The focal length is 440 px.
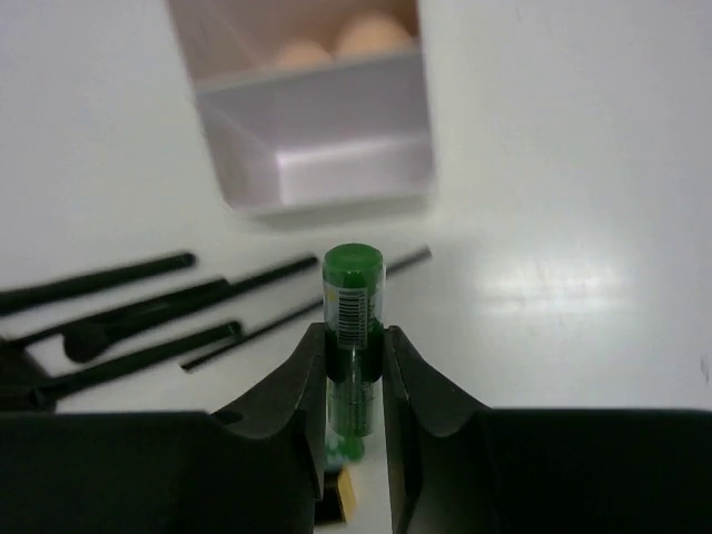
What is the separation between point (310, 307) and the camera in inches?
9.92

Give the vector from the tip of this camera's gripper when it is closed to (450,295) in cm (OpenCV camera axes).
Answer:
(5.0, -0.9, 9.1)

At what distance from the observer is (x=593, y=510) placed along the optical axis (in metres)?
0.029

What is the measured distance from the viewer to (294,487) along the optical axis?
53mm

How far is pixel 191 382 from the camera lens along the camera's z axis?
0.865ft

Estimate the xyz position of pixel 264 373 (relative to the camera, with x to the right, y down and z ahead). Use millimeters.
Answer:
(-59, 59, 256)

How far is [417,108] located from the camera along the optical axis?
0.674 ft

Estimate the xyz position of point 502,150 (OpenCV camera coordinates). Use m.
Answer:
(0.075, -0.066, 0.237)

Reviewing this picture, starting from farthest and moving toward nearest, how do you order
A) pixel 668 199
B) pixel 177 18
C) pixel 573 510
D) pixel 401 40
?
pixel 668 199
pixel 401 40
pixel 177 18
pixel 573 510

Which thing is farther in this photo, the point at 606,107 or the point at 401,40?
the point at 606,107

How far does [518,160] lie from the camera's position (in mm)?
236

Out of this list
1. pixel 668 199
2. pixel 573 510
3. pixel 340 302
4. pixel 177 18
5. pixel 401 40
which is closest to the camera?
pixel 573 510

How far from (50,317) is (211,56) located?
0.683ft

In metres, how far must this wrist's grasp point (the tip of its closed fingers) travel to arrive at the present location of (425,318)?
0.099

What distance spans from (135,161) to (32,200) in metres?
0.079

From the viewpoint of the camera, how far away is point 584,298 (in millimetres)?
228

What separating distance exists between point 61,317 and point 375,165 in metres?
0.224

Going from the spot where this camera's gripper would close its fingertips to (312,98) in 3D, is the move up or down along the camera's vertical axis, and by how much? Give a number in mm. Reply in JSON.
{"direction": "up", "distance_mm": 97}

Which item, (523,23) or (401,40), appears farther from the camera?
(523,23)

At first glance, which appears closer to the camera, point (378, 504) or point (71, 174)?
point (378, 504)

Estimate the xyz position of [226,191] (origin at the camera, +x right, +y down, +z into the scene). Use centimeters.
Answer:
(-6.0, -3.5, 19.0)

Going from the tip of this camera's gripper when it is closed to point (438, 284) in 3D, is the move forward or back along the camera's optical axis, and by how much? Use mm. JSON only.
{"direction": "forward", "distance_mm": 92}

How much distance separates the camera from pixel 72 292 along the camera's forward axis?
0.275m

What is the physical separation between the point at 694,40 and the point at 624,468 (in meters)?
0.278

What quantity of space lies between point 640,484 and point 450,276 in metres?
0.211

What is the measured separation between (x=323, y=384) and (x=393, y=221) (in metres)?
0.162

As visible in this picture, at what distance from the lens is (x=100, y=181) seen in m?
0.279
